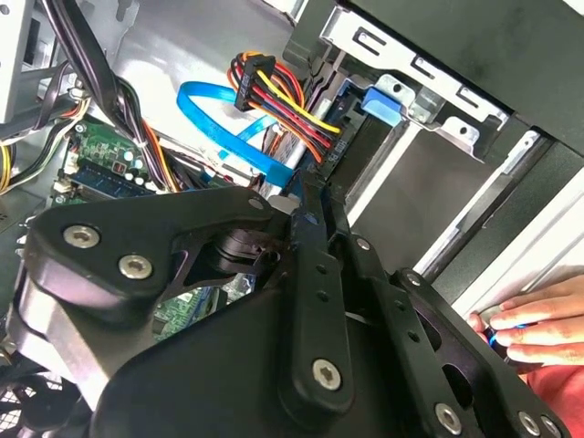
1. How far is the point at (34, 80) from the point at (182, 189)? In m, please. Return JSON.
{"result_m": 0.110}
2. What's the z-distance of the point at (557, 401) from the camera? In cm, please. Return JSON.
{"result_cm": 59.0}
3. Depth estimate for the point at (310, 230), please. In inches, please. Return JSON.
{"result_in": 4.4}
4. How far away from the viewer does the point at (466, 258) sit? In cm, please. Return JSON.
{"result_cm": 16.8}
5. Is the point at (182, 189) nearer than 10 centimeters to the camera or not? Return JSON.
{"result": false}
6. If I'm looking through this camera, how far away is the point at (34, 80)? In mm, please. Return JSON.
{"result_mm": 214}
